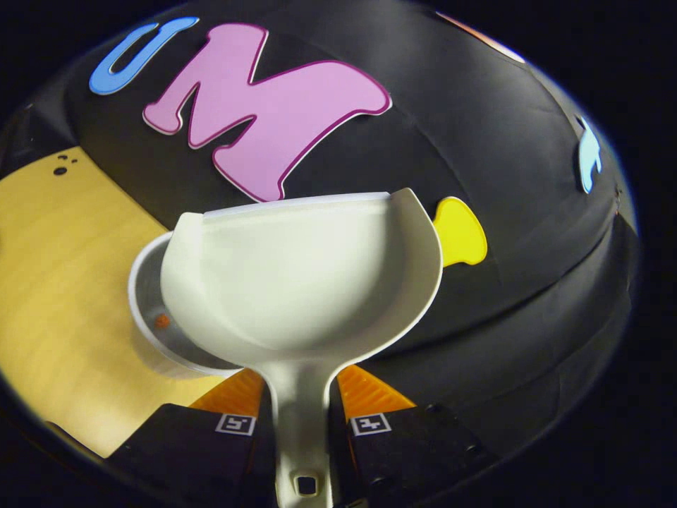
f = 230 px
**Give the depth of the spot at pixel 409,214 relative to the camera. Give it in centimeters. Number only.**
18

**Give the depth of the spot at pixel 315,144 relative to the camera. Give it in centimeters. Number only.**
33

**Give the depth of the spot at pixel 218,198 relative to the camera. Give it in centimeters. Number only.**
42

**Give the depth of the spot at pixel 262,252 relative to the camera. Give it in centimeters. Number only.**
17

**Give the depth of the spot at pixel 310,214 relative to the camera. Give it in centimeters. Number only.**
18

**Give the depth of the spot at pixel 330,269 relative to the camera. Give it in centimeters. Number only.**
17

